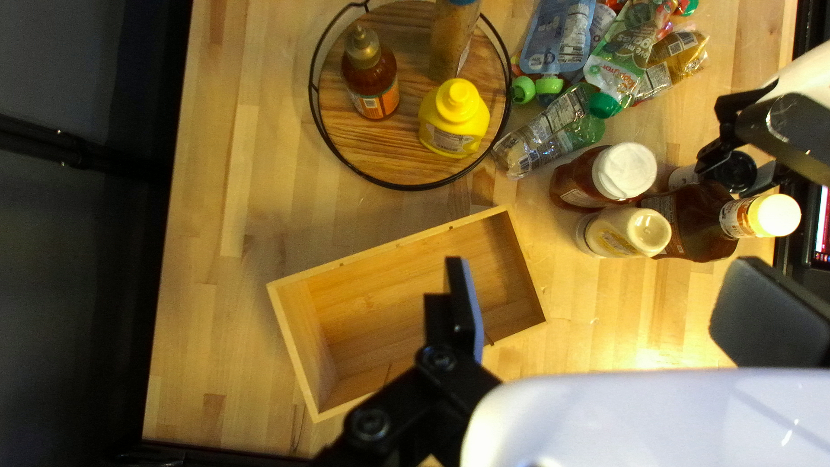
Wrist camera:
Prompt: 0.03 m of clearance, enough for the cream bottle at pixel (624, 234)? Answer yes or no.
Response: no

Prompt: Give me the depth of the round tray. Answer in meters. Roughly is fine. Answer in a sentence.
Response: I'd estimate 0.55 m.

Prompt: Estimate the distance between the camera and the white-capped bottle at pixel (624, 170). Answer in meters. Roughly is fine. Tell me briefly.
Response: 0.42 m from the camera.

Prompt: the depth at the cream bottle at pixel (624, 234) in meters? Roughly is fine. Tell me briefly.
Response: Roughly 0.44 m.

